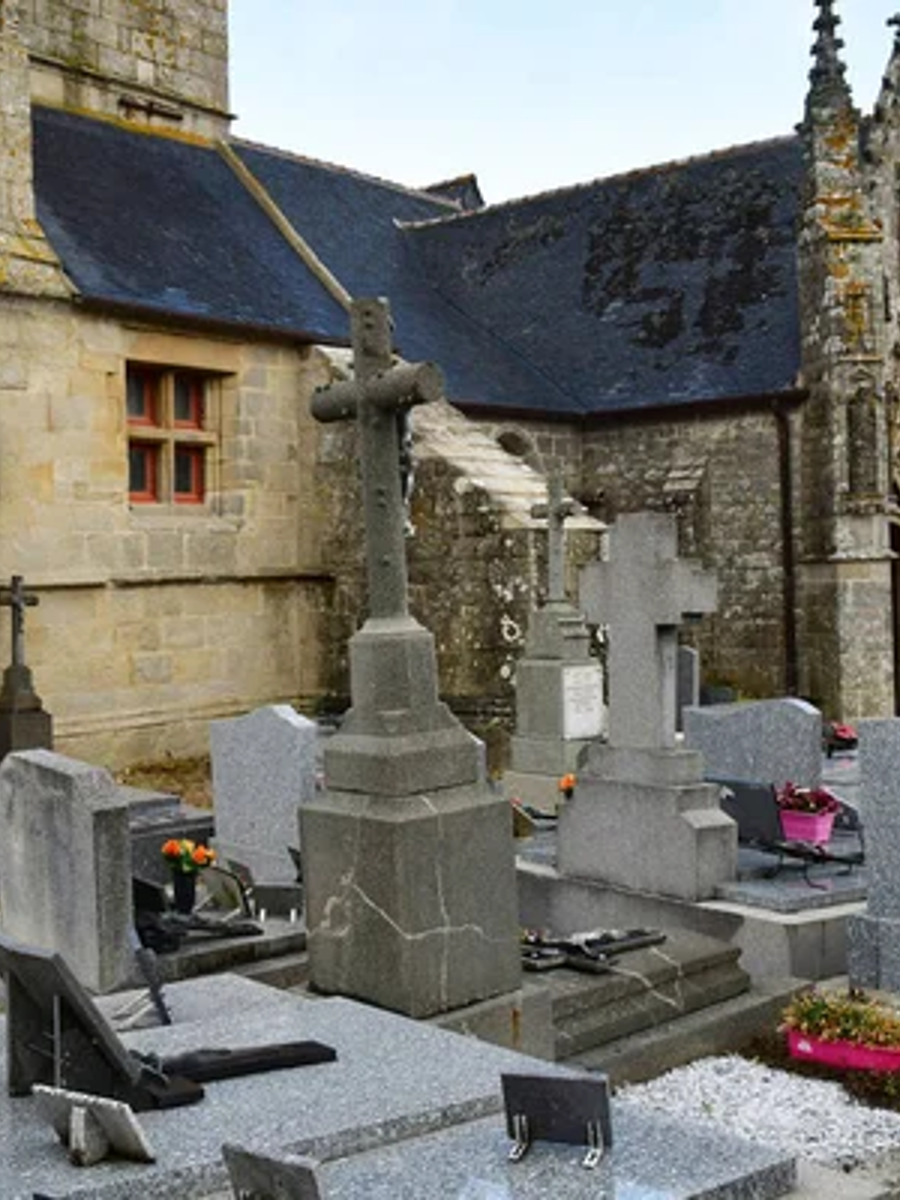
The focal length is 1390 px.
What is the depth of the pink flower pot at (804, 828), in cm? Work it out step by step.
Edges: (781, 825), (833, 828)
Actual size ~ 32.5 cm
Apparent size = sqrt((833 - 781)**2 + (828 - 825)**2) = 52 px
Depth = focal length * actual size / apparent size = 1390 * 32.5 / 52 = 868.8 cm
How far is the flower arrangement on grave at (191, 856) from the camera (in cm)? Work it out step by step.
Edges: (162, 855), (216, 858)
Actual size ~ 29.5 cm
Apparent size = sqrt((216 - 162)**2 + (858 - 855)**2) = 54 px
Depth = focal length * actual size / apparent size = 1390 * 29.5 / 54 = 759.4 cm
